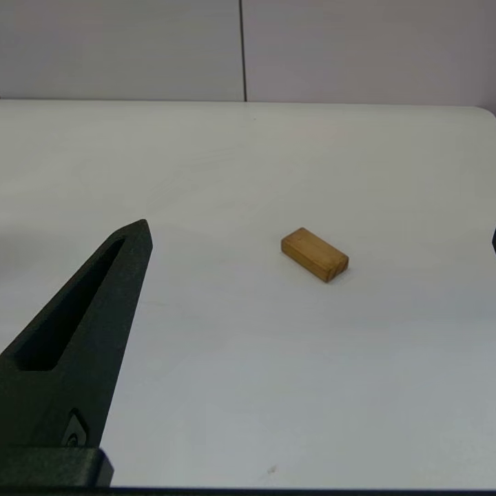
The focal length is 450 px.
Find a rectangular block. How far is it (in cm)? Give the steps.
Location: (314, 255)
Endpoints: (286, 236), (341, 273)
Span in the image = √((341 - 286)² + (273 - 236)²) = 66 px
Real span ≈ 6.0 cm
Depth = focal length × real span / span in the image = 450 × 6.0 / 66 = 40.9 cm
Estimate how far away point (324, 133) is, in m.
0.60
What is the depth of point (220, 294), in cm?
38.8
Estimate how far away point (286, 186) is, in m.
0.51
